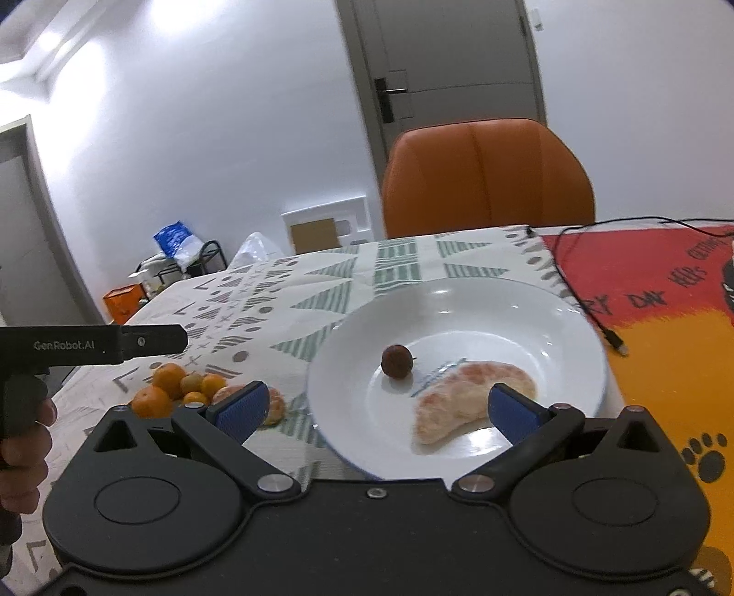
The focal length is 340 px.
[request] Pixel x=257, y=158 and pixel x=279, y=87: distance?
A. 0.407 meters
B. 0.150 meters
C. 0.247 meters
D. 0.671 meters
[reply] A
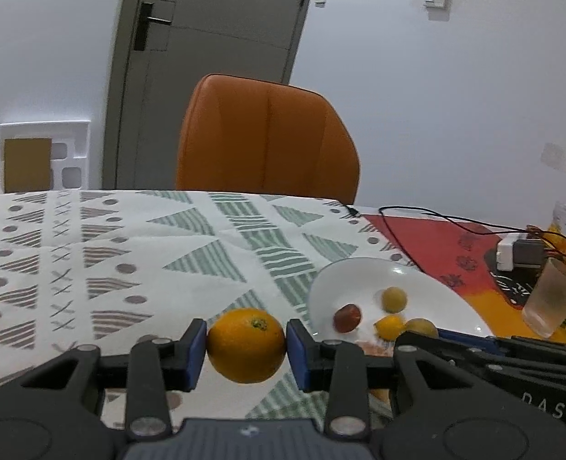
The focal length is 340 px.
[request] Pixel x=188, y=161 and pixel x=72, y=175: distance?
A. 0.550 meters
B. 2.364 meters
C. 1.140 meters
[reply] C
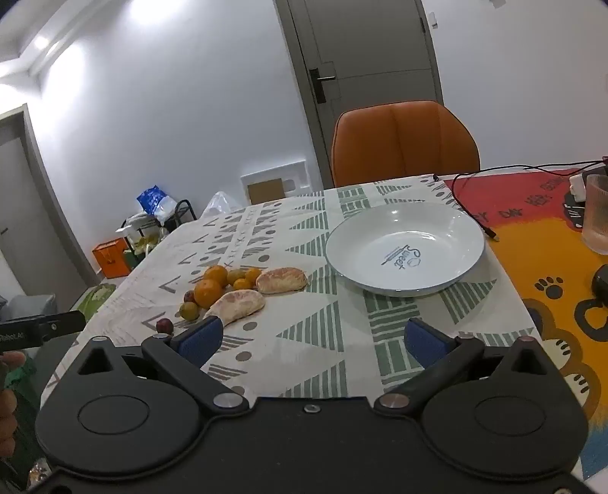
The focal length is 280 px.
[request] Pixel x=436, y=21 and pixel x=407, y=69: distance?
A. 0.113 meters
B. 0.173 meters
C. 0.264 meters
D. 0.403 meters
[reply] D
